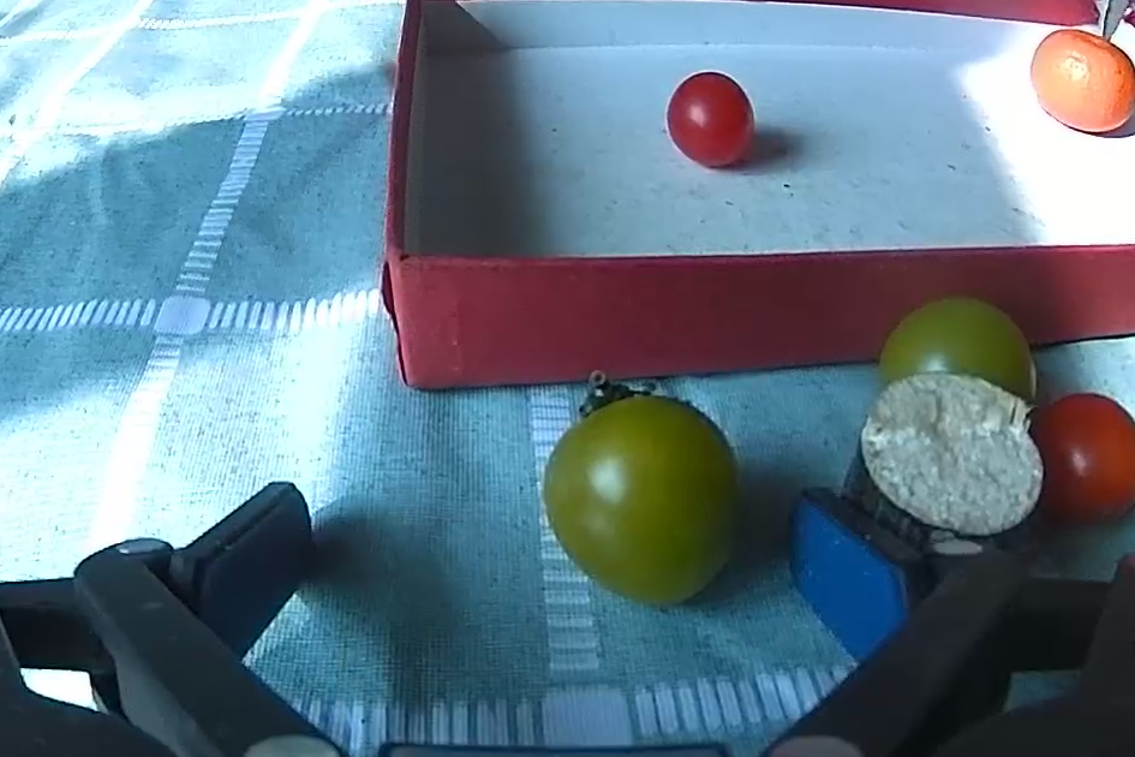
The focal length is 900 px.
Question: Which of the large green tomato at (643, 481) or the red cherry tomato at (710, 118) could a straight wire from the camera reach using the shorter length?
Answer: the large green tomato

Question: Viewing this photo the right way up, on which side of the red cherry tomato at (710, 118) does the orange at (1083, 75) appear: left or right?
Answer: right

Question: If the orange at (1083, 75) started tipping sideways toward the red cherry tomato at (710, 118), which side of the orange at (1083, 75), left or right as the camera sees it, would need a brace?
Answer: left

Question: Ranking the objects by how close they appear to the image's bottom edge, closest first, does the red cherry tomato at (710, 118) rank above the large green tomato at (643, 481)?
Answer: no

